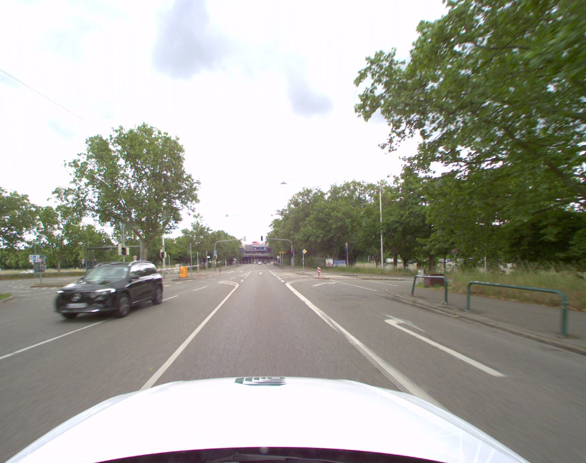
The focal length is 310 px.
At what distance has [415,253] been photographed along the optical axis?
48490 mm

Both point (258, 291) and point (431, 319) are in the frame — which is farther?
point (258, 291)

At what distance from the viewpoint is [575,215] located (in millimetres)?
21285

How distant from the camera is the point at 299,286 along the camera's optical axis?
18.8 metres

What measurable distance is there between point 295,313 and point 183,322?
10.6 ft

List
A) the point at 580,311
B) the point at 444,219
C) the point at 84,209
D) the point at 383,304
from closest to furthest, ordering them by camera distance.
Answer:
the point at 580,311 < the point at 383,304 < the point at 444,219 < the point at 84,209

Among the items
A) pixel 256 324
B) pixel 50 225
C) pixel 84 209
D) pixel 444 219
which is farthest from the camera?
pixel 50 225

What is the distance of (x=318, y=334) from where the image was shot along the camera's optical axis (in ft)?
20.7

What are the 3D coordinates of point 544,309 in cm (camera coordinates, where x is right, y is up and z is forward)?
(686, -218, 925)

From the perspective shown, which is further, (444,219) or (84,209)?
(84,209)

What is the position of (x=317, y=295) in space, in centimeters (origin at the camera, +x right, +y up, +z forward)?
(99, -283, 1368)

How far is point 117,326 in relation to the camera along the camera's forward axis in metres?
7.15

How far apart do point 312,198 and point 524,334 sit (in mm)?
56438

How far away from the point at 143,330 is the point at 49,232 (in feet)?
191

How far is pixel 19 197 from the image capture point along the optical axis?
136ft

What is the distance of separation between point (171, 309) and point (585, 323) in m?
10.6

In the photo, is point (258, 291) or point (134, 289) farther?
point (258, 291)

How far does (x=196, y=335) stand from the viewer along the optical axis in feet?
19.9

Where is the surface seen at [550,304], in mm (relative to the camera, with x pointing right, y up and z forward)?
(7621, -2226, 10080)

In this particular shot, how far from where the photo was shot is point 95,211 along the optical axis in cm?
2879

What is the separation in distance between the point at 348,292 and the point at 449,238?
8546 mm

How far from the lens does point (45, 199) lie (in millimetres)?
26400

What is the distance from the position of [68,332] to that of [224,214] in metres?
35.5
